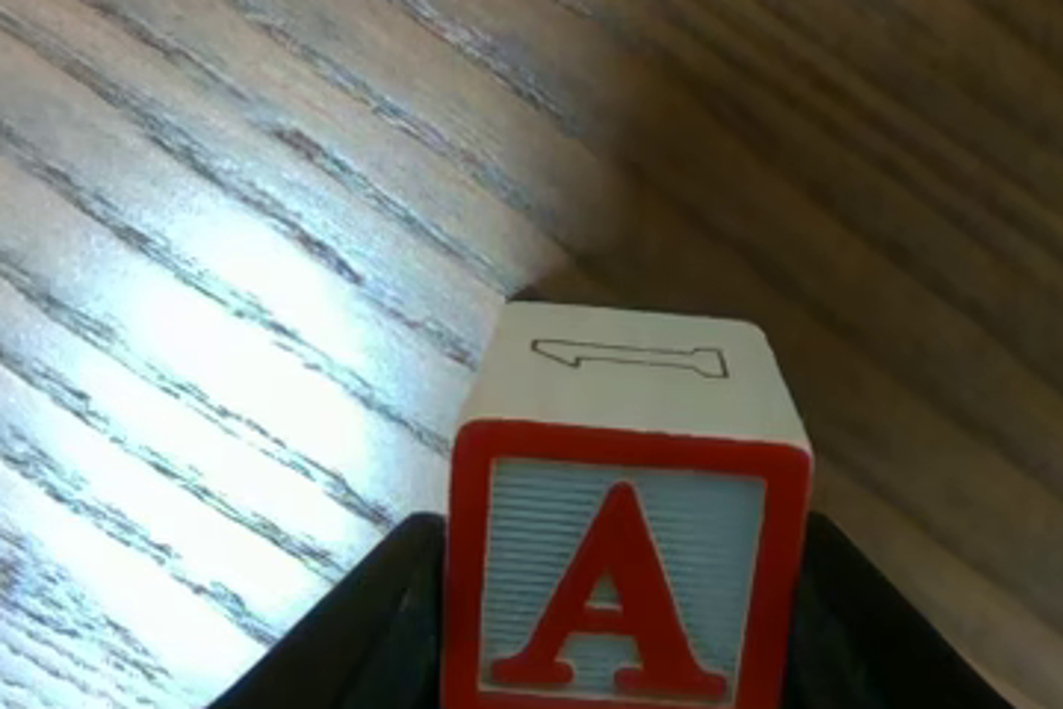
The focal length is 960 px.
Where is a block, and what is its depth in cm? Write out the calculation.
Location: (630, 471)
Opposite edges: (451, 509), (801, 540)
Span in pixels = sqrt((801 - 451)**2 + (540 - 509)**2) = 351 px
Real span ~ 2.9 cm
Depth = focal length * real span / span in pixels = 960 * 2.9 / 351 = 7.9 cm
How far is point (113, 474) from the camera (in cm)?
11.2
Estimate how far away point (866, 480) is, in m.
0.112
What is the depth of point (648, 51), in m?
0.101
